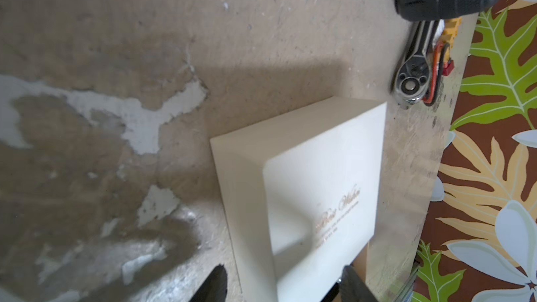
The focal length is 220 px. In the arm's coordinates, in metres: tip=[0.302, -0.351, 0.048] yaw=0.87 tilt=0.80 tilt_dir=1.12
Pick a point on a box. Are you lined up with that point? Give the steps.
Box: pixel (298, 165)
Spot straight below the gripper: (286, 280)
Error right in the picture ≈ 0.005 m
Error up in the picture ≈ 0.047 m
Picture right, in the arm's axes = (cos(yaw), sin(yaw)) = (cos(0.87), sin(0.87)) = (0.645, 0.764)
Picture up, in the arm's axes = (-sin(yaw), cos(yaw)) = (-0.764, 0.645)
Move = error right · picture right + error up · picture up = 0.005 · (0.645, 0.764) + 0.047 · (-0.764, 0.645) = (-0.033, 0.034) m
New position = tip + move = (0.302, -0.351) + (-0.033, 0.034) = (0.269, -0.317) m
Distance to move = √((-0.033)² + 0.034²) = 0.047 m
Lined up (within 0.02 m)? 0.047 ≥ 0.02, so no
